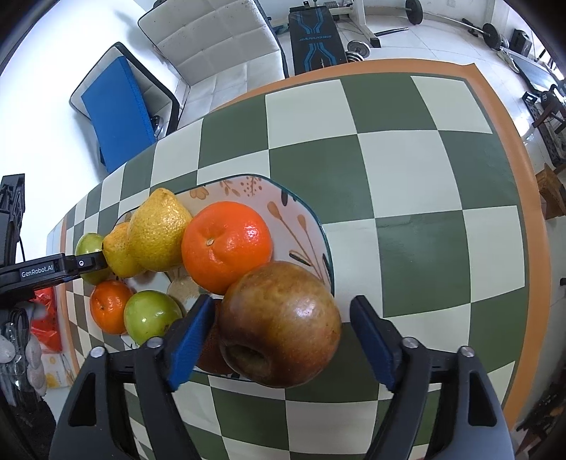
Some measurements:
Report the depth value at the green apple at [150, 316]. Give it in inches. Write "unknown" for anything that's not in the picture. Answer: Approx. 5.6 inches.
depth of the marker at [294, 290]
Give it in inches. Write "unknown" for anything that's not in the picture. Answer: unknown
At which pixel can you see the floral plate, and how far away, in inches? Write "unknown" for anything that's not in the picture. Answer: [248, 189], 6.3 inches
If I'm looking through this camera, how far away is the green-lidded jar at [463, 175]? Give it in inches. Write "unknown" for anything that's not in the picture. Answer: unknown
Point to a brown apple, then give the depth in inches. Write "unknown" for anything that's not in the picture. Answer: [279, 323], 3.2 inches
